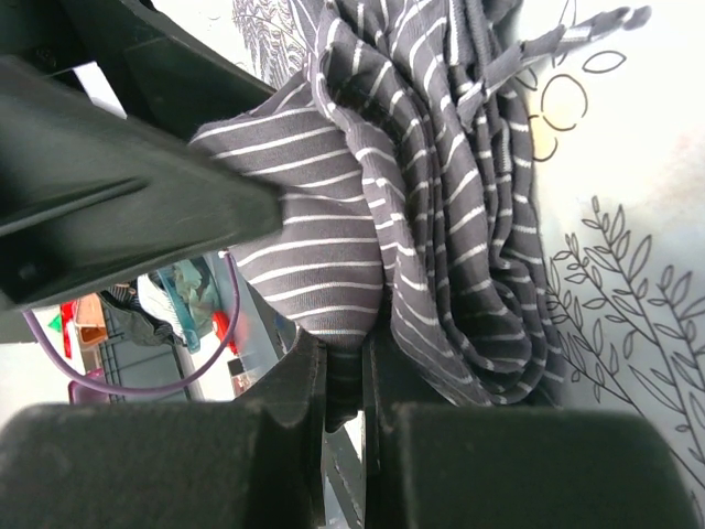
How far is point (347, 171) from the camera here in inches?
4.35

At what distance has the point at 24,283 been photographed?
119mm

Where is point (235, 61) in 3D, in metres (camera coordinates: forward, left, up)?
(0.251, 0.069, 0.122)

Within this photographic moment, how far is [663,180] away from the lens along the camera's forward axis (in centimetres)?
6.3

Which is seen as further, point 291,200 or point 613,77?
point 291,200

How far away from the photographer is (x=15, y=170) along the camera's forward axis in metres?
0.10

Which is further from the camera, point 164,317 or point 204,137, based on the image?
point 164,317

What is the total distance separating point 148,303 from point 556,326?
0.79 m

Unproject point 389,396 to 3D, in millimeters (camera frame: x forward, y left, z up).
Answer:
(79, -7, -23)

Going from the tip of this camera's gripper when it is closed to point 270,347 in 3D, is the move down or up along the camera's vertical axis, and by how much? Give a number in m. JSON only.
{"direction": "down", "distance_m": 0.059}

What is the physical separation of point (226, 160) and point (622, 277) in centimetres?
9.4

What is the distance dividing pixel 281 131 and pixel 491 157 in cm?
5.3

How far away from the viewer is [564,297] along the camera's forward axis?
0.09m

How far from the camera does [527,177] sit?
0.09m

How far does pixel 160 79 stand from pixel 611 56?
0.488 feet

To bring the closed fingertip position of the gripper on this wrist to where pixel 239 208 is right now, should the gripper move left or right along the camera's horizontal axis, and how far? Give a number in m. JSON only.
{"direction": "left", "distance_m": 0.028}

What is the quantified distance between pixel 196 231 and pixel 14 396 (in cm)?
257.5

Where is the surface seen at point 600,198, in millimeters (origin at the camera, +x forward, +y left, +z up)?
(73, -42, 12)

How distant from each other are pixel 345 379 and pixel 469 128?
0.214 ft

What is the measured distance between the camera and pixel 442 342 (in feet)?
0.32

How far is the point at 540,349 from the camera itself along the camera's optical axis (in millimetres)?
95

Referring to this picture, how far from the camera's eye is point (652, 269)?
0.07m

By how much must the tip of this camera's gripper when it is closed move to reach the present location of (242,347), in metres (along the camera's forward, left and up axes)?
(0.541, 0.174, -0.106)

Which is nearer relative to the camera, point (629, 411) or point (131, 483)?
point (131, 483)

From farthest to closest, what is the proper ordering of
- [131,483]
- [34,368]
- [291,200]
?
1. [34,368]
2. [291,200]
3. [131,483]

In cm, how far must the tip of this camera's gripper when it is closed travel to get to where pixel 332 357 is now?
4.3

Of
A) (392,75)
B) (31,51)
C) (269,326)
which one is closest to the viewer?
(392,75)
